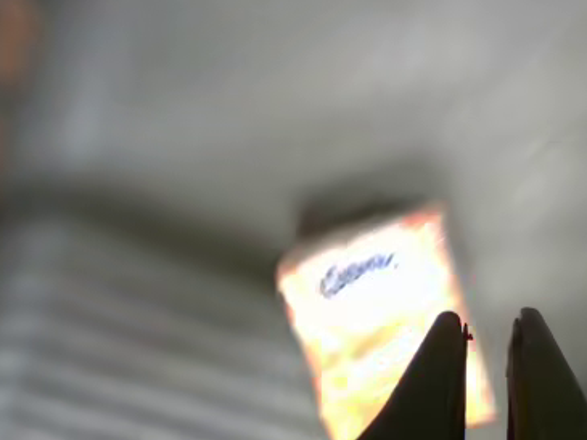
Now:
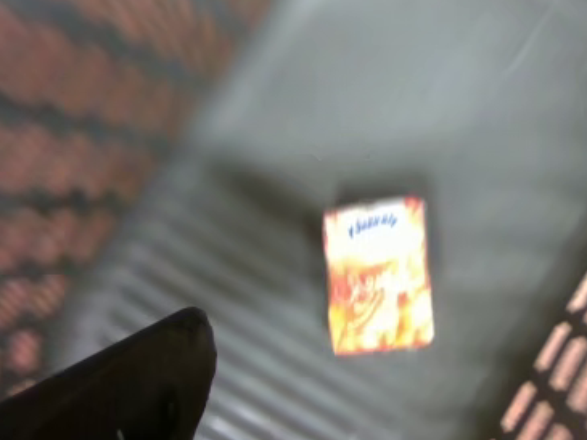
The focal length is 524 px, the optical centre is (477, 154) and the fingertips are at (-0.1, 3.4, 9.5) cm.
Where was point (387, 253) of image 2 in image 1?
[392, 310]
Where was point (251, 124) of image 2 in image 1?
[123, 129]
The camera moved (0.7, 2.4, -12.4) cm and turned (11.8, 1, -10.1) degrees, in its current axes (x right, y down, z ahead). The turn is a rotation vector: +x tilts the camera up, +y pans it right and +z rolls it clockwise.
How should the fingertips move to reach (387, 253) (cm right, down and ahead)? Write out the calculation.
Same point in image 1: (392, 310)
Lens distortion: small
Corrected for the turn = (392, 310) rotated by (-11.8, -1, 10.1) degrees = (336, 417)
Disparity in y = 417 - 253 = 164 px
Pixels from centre = 417 - 154 = 263 px
Depth = (focal length * move down - pixels from centre * move ahead) / disparity = (524 * 2.4 - 263 * (-12.4)) / 164 = (1257.6 - (-3261.2)) / 164 = 4518.8 / 164 = 27.6 cm
Right of the camera = (x - centre x) * depth / focal length = (387 - 477) * 27.6 / 524 = -4.7 cm
Down from the camera = (y - centre y) * depth / focal length = (253 - 154) * 27.6 / 524 = 5.2 cm
From the fingertips = (right, down, depth) - fingertips = (-4.7, 5.2, 27.6) - (-0.1, 3.4, 9.5) = (-4.6, 1.8, 18.1) cm
Would the fingertips close on that exact spot? no
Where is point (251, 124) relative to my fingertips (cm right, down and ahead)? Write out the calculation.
Same point in image 1: (123, 129)
Lens distortion: small
Corrected for the turn = (123, 129) rotated by (-11.8, -1, 10.1) degrees = (110, 174)
Disparity in x = 110 - 251 = -141 px
Pixels from centre = 110 - 477 = -367 px
Depth = (focal length * move right - pixels from centre * move ahead) / disparity = (524 * 0.7 - (-367) * (-12.4)) / (-141) = (366.8 - 4550.8) / (-141) = -4184 / (-141) = 29.7 cm
Right of the camera = (x - centre x) * depth / focal length = (251 - 477) * 29.7 / 524 = -12.8 cm
Down from the camera = (y - centre y) * depth / focal length = (124 - 154) * 29.7 / 524 = -1.7 cm
From the fingertips = (right, down, depth) - fingertips = (-12.8, -1.7, 29.7) - (-0.1, 3.4, 9.5) = (-12.7, -5.1, 20.2) cm
Would the fingertips close on that exact spot? no
